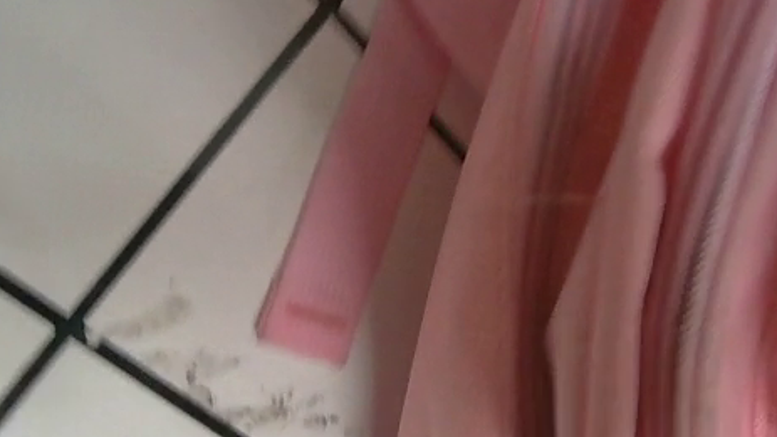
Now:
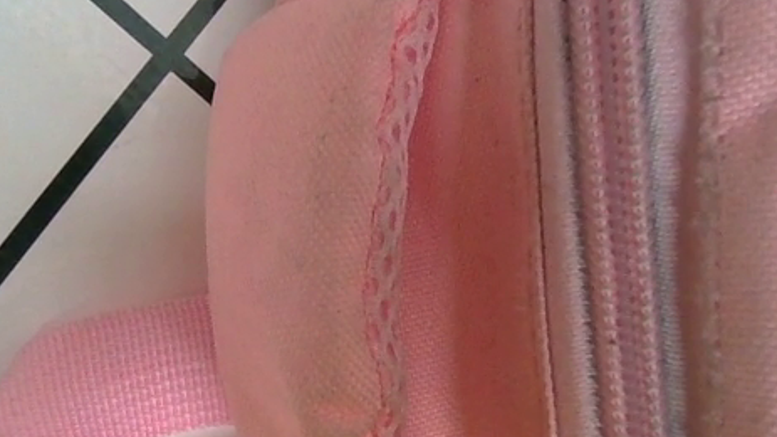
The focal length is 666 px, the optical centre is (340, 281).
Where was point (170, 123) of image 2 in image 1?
[328, 54]
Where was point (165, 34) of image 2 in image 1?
out of view
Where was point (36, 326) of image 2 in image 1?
[234, 193]
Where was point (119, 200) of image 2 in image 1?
[293, 107]
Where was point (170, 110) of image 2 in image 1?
[328, 44]
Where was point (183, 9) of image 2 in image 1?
out of view
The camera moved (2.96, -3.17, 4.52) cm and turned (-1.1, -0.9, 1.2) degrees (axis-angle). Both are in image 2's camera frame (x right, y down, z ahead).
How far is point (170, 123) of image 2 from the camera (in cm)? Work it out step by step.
In image 1: (328, 54)
Lens distortion: small
Without the rotation = (328, 54) rotated by (1.1, 0.9, -1.2) degrees = (333, 40)
Disparity in x = 333 − 170 = 163 px
Pixels from centre = 333 − 340 = -7 px
Depth = (focal length × move right − pixels from centre × move ahead) ÷ disparity = (666 × 2.96 − (-7) × 4.52) ÷ 163 = (1971.36 − (-31.64)) ÷ 163 = 2003 ÷ 163 = 12.3 cm
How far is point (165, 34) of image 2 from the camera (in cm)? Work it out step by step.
In image 1: out of view, so can't triangulate
Depth ≈ 12.0 cm
